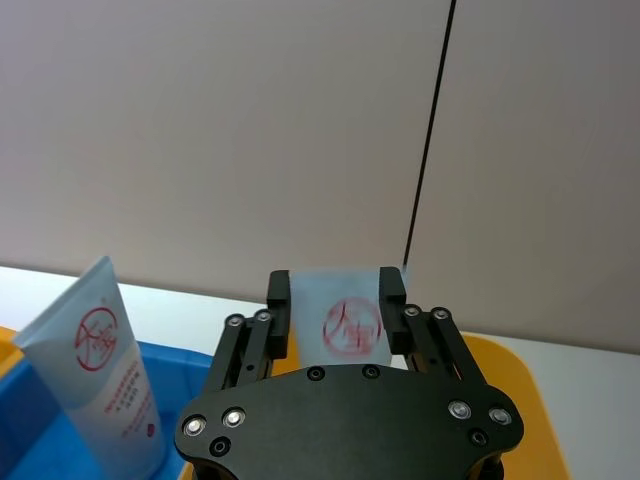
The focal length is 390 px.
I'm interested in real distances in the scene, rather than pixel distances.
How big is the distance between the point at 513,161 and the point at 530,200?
0.04 meters

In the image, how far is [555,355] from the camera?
1.386 feet

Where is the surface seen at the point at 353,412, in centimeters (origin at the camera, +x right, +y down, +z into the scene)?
(0.9, 4.7, 10.5)

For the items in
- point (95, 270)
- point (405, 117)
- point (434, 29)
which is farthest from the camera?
point (405, 117)

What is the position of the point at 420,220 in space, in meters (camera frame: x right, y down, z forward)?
(0.101, -0.018, 0.401)

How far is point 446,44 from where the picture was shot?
320mm

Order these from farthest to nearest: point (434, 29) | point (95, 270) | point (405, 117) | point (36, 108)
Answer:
point (36, 108)
point (405, 117)
point (434, 29)
point (95, 270)

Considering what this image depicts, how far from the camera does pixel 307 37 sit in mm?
330

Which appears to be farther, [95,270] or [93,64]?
[93,64]

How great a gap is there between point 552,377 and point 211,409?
15.81 inches

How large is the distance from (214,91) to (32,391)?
295 mm

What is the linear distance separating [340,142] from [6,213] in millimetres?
417

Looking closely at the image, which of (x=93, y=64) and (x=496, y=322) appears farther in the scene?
(x=496, y=322)

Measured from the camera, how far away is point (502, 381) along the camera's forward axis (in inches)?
9.89

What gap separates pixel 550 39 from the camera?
0.31 m

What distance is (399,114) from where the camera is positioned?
352 millimetres

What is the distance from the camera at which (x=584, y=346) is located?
0.45 metres

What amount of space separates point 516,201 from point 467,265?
84mm

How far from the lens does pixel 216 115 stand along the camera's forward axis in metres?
0.37

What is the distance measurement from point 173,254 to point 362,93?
28.5 centimetres

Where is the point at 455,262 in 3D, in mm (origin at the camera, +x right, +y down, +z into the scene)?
(143, 26, 420)

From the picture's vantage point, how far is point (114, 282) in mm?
256

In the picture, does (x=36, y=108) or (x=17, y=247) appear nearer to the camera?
(x=36, y=108)
